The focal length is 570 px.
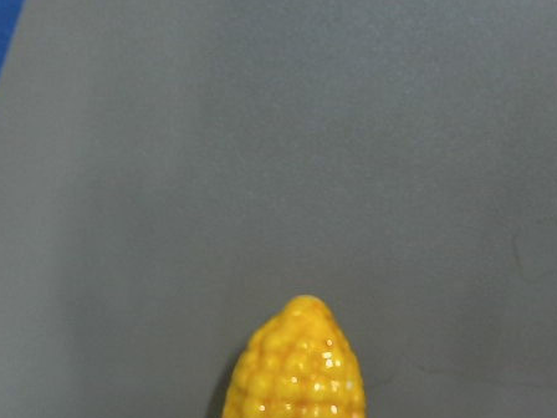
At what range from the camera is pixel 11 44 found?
0.15m

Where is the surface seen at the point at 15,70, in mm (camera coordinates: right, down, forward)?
(-71, -38, 156)

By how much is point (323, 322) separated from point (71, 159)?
0.08 meters

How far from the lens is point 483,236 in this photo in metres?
0.16

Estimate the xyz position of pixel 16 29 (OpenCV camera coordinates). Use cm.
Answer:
(-7.1, -4.8, 15.5)

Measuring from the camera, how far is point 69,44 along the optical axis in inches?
6.13

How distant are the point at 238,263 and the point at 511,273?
0.08 metres

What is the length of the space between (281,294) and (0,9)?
0.356 ft

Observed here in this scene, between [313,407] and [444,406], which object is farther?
[444,406]

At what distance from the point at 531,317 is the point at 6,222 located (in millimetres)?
150

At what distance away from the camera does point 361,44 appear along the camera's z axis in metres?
0.16

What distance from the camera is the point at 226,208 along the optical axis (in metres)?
0.16

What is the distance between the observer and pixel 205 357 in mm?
162

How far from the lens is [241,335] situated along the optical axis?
0.16 metres

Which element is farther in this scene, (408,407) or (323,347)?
(408,407)

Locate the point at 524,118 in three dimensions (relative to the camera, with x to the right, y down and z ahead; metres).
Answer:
(0.068, -0.025, 0.162)

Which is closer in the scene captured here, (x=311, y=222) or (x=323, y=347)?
(x=323, y=347)

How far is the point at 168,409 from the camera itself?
0.16 meters

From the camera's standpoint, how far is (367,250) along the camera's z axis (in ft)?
0.53

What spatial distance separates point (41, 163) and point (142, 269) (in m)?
0.04

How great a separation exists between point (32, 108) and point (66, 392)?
8.0 centimetres
